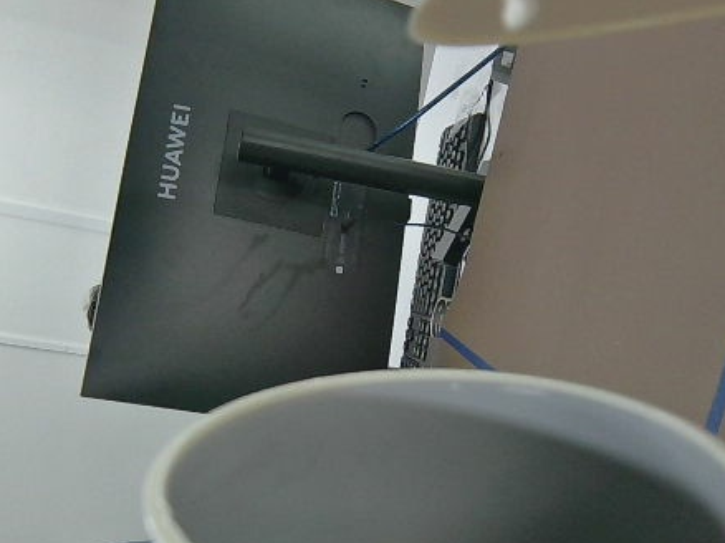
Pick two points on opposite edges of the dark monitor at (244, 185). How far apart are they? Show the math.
True size ≈ 31.7 cm
Edge pixels: (124, 165), (408, 214)
Size in the image = √((408 − 124)² + (214 − 165)²) = 288 px
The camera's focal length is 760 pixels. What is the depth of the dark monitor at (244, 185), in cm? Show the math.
Distance = focal length × true size ÷ size in the image = 760 × 31.7 ÷ 288 = 83.7 cm
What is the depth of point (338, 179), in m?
0.801
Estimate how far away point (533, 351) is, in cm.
58.7
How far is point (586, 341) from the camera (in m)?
0.514
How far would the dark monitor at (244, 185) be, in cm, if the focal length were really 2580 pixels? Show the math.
Distance = focal length × true size ÷ size in the image = 2580 × 31.7 ÷ 288 = 284.0 cm
